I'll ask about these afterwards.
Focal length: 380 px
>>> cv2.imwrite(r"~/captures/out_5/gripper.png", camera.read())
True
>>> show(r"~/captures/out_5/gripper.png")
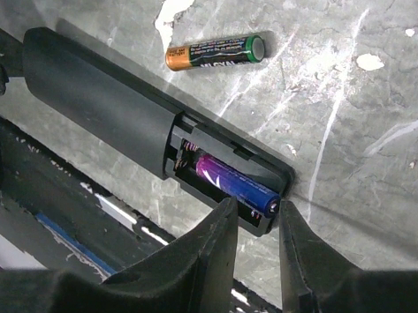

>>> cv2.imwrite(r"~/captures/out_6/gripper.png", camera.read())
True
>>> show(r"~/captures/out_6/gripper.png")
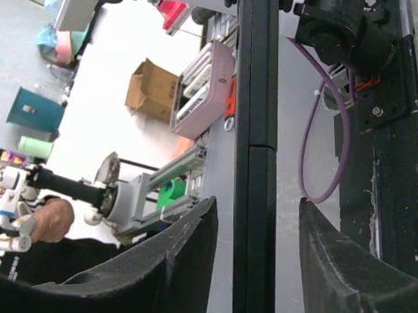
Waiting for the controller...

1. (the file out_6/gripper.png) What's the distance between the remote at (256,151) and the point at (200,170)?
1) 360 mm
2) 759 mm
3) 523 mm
2) 759 mm
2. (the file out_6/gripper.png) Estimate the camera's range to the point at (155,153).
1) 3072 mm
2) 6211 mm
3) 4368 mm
1) 3072 mm
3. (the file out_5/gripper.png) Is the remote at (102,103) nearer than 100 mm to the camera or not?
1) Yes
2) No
2) No
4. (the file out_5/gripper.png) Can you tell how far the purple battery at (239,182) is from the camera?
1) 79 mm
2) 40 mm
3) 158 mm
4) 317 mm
3) 158 mm
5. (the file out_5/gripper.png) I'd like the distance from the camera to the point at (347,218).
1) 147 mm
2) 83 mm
1) 147 mm
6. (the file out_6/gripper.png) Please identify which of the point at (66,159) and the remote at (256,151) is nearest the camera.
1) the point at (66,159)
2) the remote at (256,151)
2) the remote at (256,151)
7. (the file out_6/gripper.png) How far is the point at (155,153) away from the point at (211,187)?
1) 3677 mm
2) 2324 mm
2) 2324 mm
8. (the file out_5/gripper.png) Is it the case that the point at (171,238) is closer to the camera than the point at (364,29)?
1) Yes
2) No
2) No
